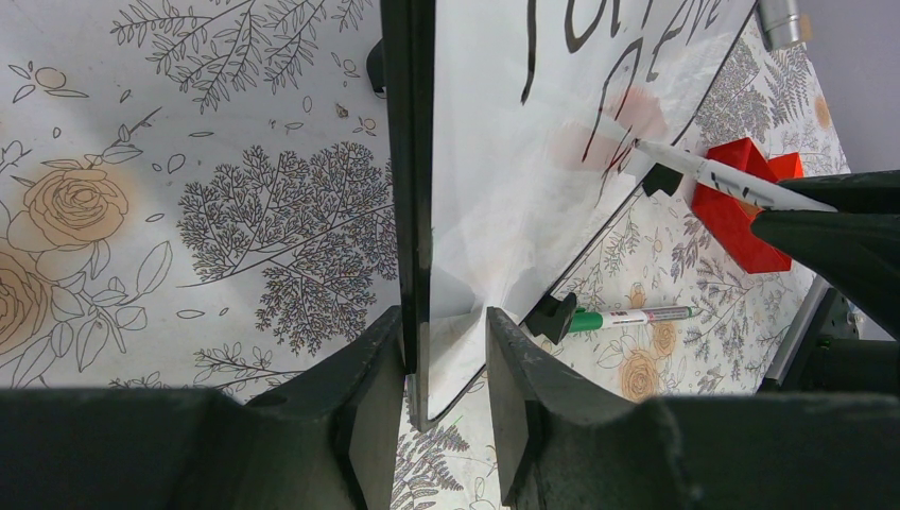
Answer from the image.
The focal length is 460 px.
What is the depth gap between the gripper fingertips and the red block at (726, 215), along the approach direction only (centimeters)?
17.7

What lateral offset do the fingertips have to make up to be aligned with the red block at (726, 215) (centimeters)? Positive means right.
22.0

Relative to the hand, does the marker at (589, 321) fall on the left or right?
right

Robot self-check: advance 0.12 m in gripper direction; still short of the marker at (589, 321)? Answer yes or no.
No.

